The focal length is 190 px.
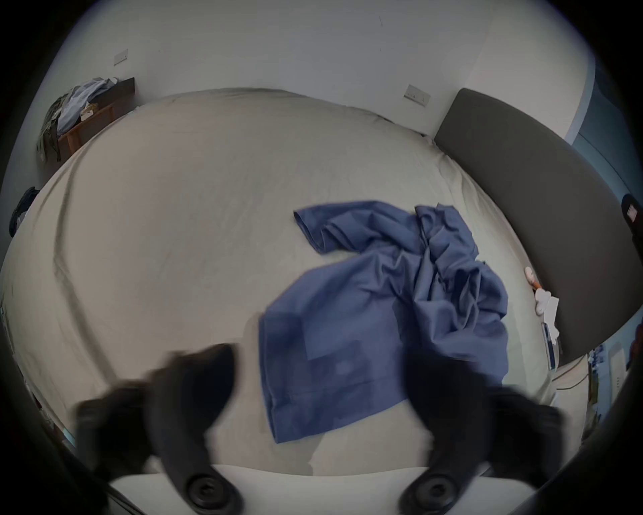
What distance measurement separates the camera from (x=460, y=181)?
58.4 cm

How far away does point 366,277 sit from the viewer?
206 mm

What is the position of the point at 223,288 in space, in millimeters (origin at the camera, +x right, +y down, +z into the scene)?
(-92, 28, 164)

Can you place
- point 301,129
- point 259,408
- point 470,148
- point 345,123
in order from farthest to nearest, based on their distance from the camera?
point 470,148 > point 345,123 > point 301,129 > point 259,408

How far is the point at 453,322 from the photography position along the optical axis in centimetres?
18.0

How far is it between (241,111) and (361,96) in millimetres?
835

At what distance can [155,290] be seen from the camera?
139mm

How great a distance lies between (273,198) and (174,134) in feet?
1.30

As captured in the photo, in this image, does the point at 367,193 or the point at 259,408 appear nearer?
the point at 259,408

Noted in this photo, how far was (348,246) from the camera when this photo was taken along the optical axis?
8.91 inches

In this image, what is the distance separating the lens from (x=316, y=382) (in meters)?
0.14

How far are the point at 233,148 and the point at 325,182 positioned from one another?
206 mm

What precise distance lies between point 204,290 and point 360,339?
0.16 meters

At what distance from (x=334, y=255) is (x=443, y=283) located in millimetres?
150

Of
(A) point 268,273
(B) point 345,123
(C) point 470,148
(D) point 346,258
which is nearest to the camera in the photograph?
(A) point 268,273

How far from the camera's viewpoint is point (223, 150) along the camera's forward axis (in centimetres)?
30.2

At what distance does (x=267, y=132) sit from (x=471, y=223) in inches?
22.48

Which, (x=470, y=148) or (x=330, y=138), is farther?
(x=470, y=148)

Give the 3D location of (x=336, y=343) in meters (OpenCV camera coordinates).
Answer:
(0.013, 0.078, 0.164)

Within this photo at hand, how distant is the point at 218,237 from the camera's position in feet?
0.63

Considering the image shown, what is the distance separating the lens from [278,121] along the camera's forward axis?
460 millimetres

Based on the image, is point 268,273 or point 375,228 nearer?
point 268,273

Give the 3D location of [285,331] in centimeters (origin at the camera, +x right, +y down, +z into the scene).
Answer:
(-3.1, 6.1, 15.1)
